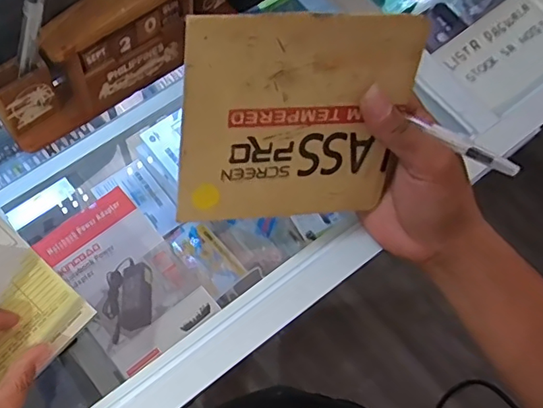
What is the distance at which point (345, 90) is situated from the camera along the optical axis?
35.8 cm

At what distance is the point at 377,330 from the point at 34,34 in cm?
137.6

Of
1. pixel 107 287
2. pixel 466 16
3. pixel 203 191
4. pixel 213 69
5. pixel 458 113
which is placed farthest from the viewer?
pixel 466 16

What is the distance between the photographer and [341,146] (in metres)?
0.379

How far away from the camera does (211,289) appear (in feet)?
2.899

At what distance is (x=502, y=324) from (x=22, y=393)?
0.336m

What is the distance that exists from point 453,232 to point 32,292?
302 mm

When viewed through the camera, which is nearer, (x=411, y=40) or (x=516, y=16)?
(x=411, y=40)

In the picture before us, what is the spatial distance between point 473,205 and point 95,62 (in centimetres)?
29.2

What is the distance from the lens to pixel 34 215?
0.728m

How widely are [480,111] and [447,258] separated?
164mm

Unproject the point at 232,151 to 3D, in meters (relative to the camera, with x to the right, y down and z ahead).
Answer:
(-0.029, -0.034, 0.351)

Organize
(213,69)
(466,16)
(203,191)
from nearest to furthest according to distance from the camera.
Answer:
(213,69), (203,191), (466,16)

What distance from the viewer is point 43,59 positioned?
36.6 centimetres

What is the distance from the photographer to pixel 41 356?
313mm

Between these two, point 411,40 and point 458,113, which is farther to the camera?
point 458,113

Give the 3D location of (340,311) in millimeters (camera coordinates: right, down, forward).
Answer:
(183, 314, 1554)

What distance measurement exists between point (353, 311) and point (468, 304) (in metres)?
1.169

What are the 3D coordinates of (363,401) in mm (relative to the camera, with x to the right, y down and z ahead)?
(235, 539, 1465)

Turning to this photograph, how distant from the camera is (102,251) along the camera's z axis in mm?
583

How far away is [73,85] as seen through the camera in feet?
1.325

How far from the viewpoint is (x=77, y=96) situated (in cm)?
41.4

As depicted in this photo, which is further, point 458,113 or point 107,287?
point 107,287
